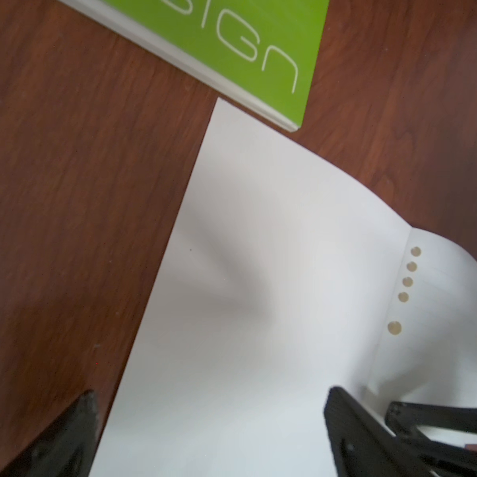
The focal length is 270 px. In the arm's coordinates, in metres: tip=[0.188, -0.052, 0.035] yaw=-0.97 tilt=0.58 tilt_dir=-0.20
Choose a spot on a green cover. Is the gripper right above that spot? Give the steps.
Green cover: pixel (233, 33)
Going straight down, the gripper lands at: (191, 358)
Offset right in the image ≈ 0.017 m
Offset up in the image ≈ 0.130 m
Image right, in the arm's axes = (cos(yaw), sin(yaw)) = (cos(-0.97), sin(-0.97)) = (0.565, -0.825)
Image up, in the arm's axes = (-sin(yaw), cos(yaw)) = (0.825, 0.565)
Move = offset right * image right + offset up * image up = 0.017 * (0.565, -0.825) + 0.130 * (0.825, 0.565) = (0.117, 0.059) m
Goal = tip + move = (0.188, -0.052) + (0.117, 0.059) = (0.305, 0.007) m
Distance to move = sqrt(0.117^2 + 0.059^2) = 0.131 m
Lined up (within 0.02 m)? 0.131 >= 0.02, so no
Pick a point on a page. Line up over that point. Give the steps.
Page: pixel (264, 318)
Going straight down, the gripper lands at: (191, 358)
Offset right in the image ≈ 0.038 m
Offset up in the image ≈ 0.011 m
Image right, in the arm's axes = (cos(yaw), sin(yaw)) = (cos(-0.97), sin(-0.97)) = (0.565, -0.825)
Image up, in the arm's axes = (-sin(yaw), cos(yaw)) = (0.825, 0.565)
Move = offset right * image right + offset up * image up = 0.038 * (0.565, -0.825) + 0.011 * (0.825, 0.565) = (0.031, -0.025) m
Goal = tip + move = (0.188, -0.052) + (0.031, -0.025) = (0.219, -0.077) m
Distance to move = sqrt(0.031^2 + (-0.025)^2) = 0.040 m
Already lined up (within 0.02 m)? 0.040 >= 0.02, so no
